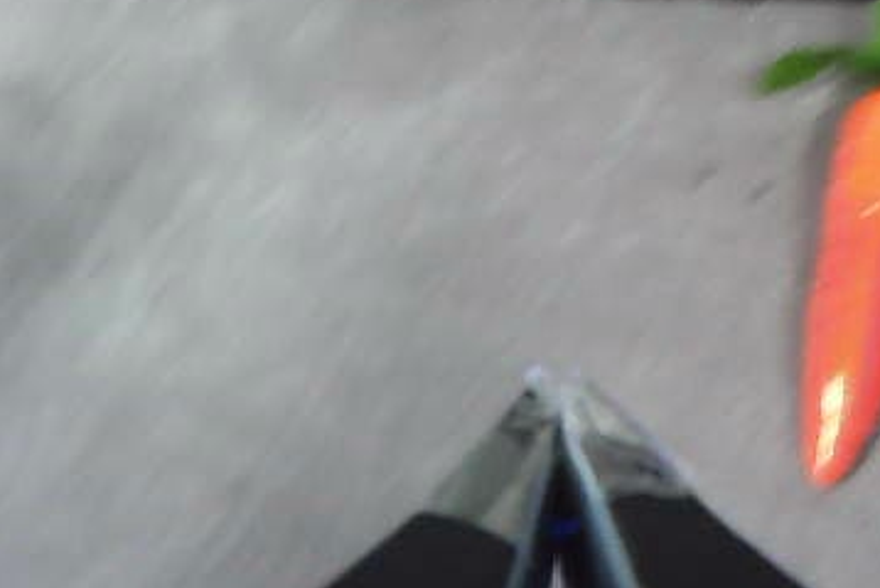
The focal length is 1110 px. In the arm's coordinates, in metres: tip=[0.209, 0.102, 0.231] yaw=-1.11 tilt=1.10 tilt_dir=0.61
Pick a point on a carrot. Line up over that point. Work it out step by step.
Carrot: pixel (878, 232)
Where the gripper would land: below the picture
Gap right in the picture ≈ 0.058 m
Gap up in the picture ≈ 0.159 m
Picture right, in the arm's axes = (cos(yaw), sin(yaw)) = (cos(-1.11), sin(-1.11)) = (0.445, -0.896)
Picture up, in the arm's axes = (-sin(yaw), cos(yaw)) = (0.896, 0.445)
Move = gap right × picture right + gap up × picture up = 0.058 × (0.445, -0.896) + 0.159 × (0.896, 0.445) = (0.168, 0.019) m
Goal = tip + move = (0.209, 0.102) + (0.168, 0.019) = (0.377, 0.121) m
Length of the move = √(0.168² + 0.019²) = 0.169 m
Lined up to begin with (within 0.02 m)? 0.169 ≥ 0.02, so no
